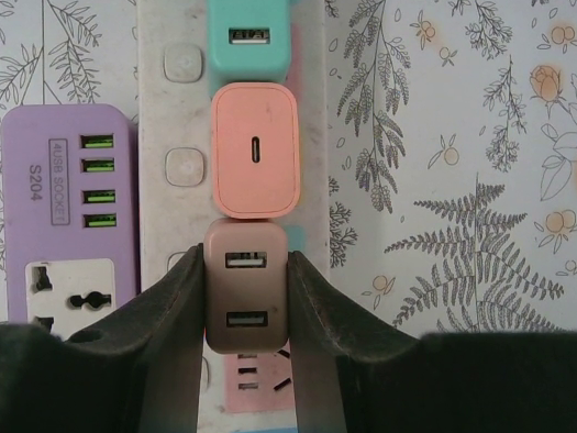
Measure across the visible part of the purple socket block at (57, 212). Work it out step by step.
Physical span ≈ 5.0 cm
Endpoints: (5, 214), (136, 210)
Span in pixels = √((136 - 5)² + (214 - 210)²) = 131 px
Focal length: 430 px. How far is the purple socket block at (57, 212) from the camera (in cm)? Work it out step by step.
Depth = focal length · physical span / span in pixels = 430 · 5.0 / 131 = 16.4 cm
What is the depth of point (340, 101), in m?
0.212
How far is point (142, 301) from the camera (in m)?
0.096
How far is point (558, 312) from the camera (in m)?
0.225
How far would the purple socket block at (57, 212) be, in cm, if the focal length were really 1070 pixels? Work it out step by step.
Depth = focal length · physical span / span in pixels = 1070 · 5.0 / 131 = 40.8 cm
